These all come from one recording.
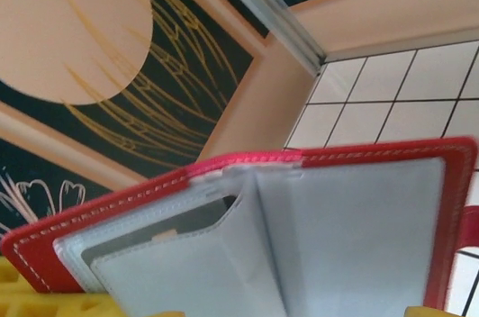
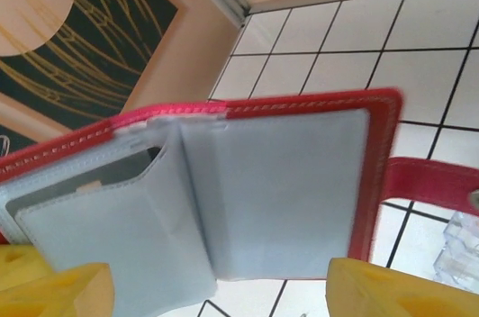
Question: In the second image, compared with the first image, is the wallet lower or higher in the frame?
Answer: higher

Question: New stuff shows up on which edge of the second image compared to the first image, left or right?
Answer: right

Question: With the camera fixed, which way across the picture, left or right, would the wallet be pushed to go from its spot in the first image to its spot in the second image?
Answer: left

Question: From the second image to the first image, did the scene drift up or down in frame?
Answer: down

